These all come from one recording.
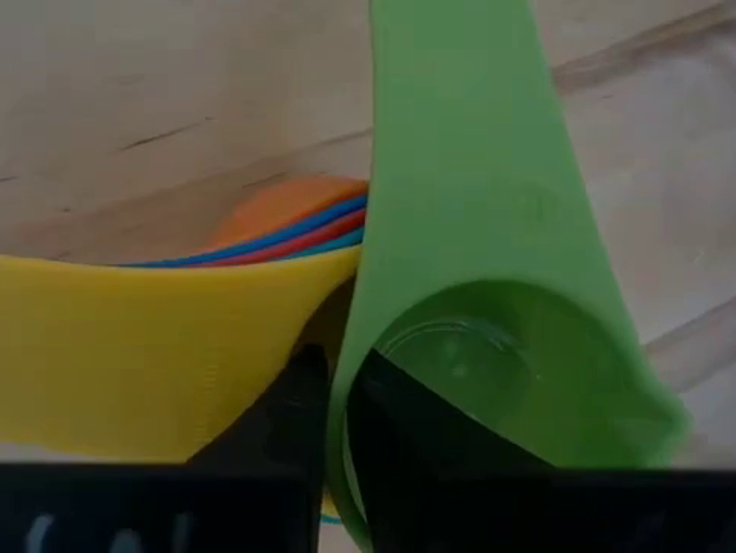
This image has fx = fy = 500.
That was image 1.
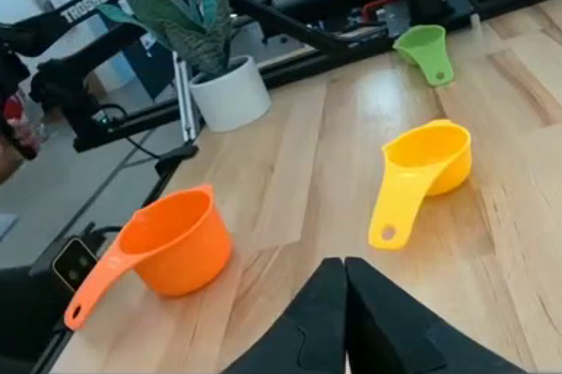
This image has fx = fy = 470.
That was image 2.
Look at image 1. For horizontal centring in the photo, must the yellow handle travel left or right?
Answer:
right
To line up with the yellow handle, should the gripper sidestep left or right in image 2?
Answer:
right
